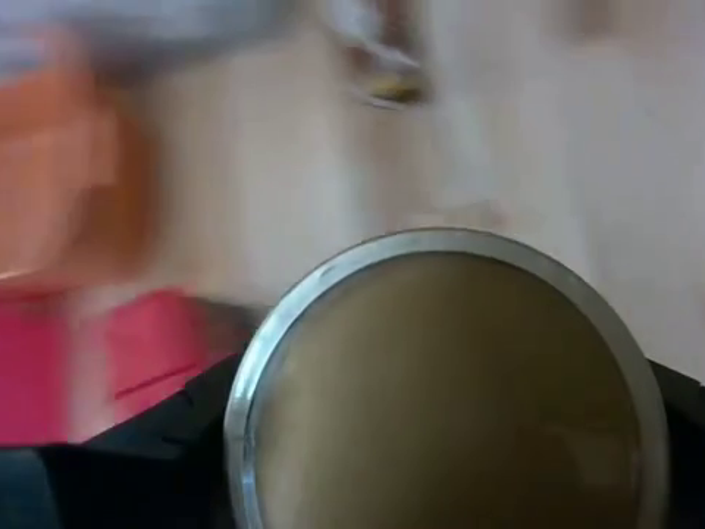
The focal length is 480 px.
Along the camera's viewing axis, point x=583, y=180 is 255 millimeters out.
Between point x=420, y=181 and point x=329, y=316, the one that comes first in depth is point x=329, y=316.
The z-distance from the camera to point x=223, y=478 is 68 millimeters.
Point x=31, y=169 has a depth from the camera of 355 millimeters.
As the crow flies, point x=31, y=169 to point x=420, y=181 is 284 millimeters.
